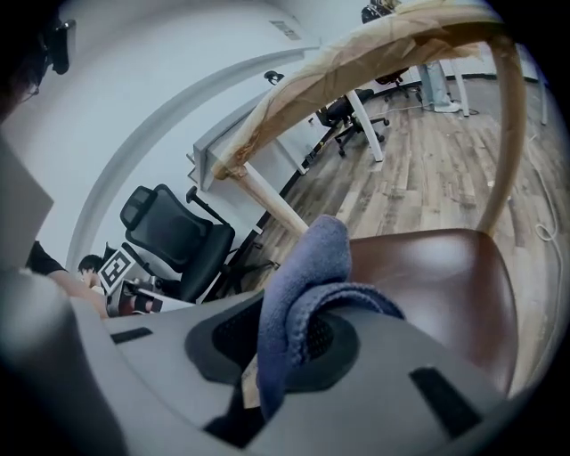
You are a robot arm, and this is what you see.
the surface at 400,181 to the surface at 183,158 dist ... 64.2 in
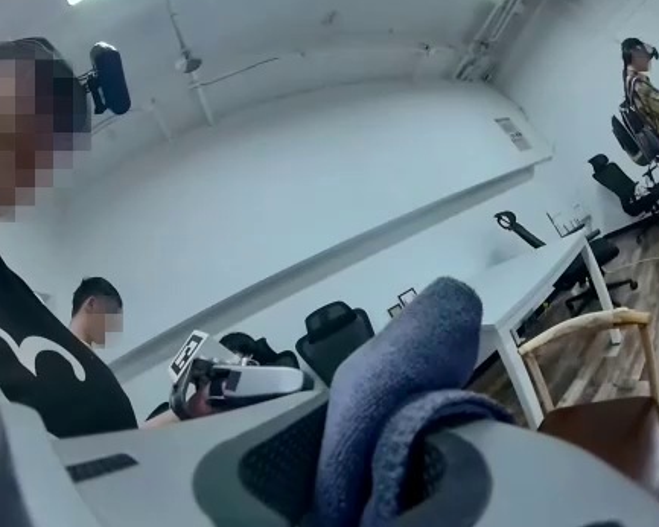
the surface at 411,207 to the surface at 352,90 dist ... 57.3 in
